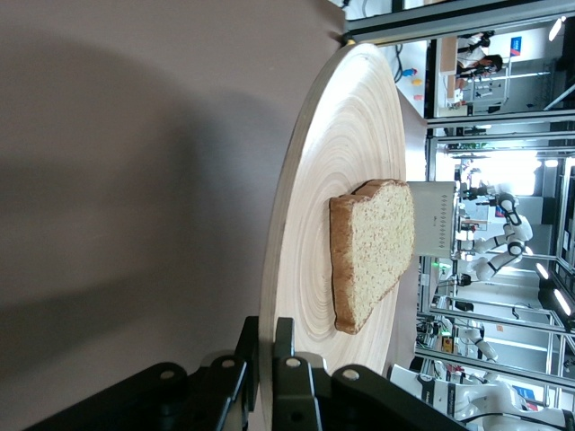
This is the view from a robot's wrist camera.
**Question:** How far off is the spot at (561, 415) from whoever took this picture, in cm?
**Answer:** I'd estimate 97.9 cm.

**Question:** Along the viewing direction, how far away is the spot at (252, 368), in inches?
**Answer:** Maybe 5.1 in.

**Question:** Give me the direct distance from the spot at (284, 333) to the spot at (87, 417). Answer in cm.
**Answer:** 7.4 cm or so.

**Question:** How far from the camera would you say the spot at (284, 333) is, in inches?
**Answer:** About 5.7 in from the camera.

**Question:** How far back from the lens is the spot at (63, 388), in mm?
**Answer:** 209 mm from the camera.

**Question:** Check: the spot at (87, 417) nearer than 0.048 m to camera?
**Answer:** no

